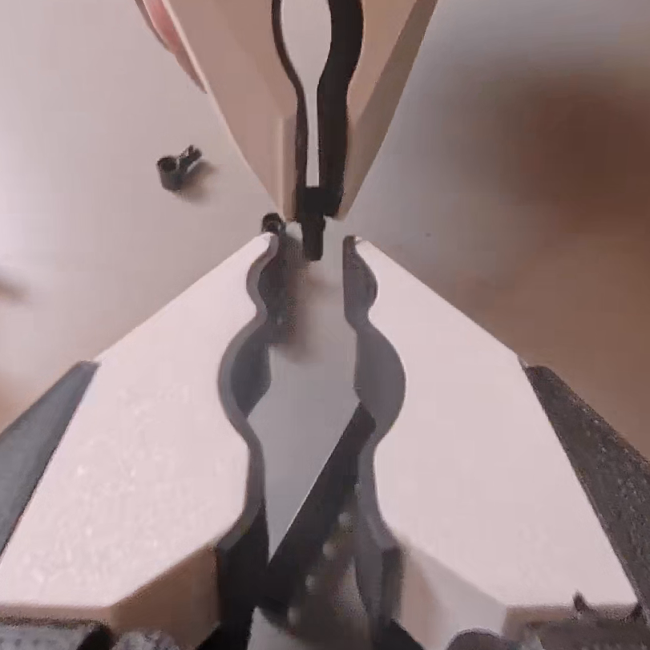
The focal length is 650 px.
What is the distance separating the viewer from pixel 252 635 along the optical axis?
0.147 meters

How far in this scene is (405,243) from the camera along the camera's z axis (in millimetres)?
197

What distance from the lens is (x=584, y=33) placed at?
9.59 inches

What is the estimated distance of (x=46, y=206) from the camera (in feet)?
0.642

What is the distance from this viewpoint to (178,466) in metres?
0.079

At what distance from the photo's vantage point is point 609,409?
176 mm

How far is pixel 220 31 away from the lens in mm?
110

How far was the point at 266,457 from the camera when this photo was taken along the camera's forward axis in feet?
0.543

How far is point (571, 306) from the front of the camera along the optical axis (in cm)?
19.0
